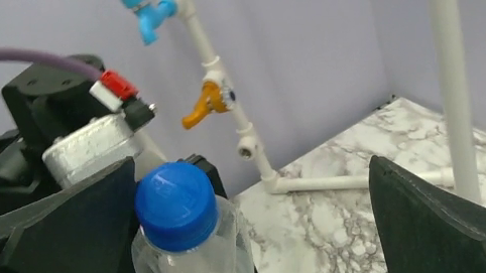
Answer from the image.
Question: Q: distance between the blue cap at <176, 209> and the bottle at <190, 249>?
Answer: 2.4 cm

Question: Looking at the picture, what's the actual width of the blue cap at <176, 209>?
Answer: 2.9 cm

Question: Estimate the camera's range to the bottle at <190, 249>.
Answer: 16.0 cm

